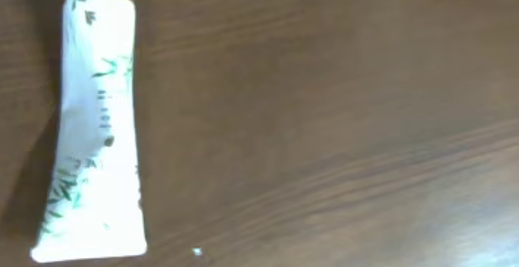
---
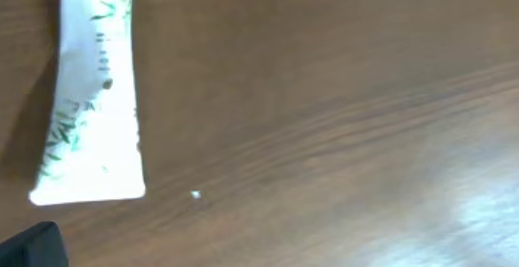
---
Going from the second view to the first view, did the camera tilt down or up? up
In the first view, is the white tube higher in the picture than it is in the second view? no
